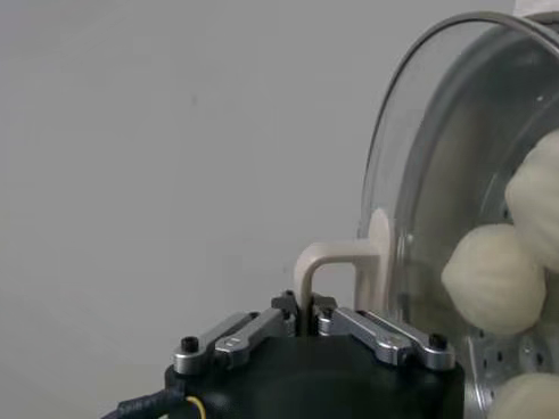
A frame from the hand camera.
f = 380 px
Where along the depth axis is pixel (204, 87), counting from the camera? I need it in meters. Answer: Around 0.500 m
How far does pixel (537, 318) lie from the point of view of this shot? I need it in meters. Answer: Around 0.235 m
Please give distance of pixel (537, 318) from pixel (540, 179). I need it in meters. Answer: Around 0.108 m
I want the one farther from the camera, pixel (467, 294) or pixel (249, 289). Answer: Pixel (249, 289)
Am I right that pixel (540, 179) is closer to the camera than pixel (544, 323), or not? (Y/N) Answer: Y
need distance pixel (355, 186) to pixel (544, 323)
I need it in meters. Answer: Around 0.304 m
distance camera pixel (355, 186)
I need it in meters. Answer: Around 0.511 m
